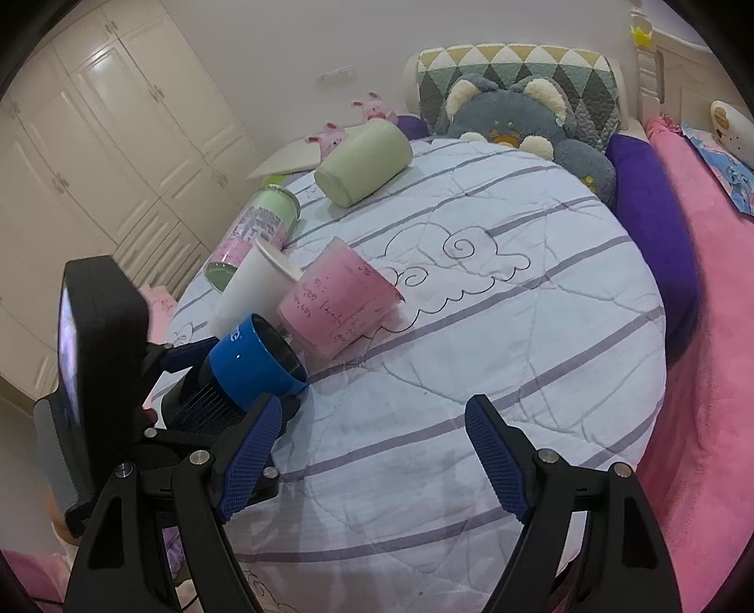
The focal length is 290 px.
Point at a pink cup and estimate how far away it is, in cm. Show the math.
Pixel: (341, 296)
Endpoints: (300, 342), (371, 266)
Size in the image = √((371 − 300)² + (342 − 266)²) = 104 px
Real size ≈ 6.7 cm
Distance = focal length × real size ÷ size in the image = 290 × 6.7 ÷ 104 = 18.7 cm
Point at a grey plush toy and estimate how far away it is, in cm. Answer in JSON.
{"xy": [532, 118], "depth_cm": 51.4}
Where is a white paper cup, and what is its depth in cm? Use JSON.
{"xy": [263, 279], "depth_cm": 21.1}
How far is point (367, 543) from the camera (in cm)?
12.9
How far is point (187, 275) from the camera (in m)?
1.614
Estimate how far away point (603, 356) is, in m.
0.134
